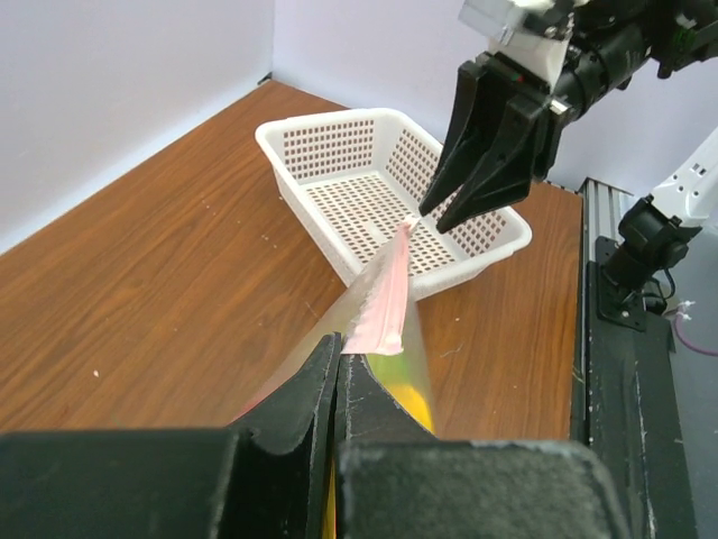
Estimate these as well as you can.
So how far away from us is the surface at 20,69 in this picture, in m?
0.471 meters.
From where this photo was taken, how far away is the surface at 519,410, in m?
0.512 meters.
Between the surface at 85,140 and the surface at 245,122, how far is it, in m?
0.295 meters.
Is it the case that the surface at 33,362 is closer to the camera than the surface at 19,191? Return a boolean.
True
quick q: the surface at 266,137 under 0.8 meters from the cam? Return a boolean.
True
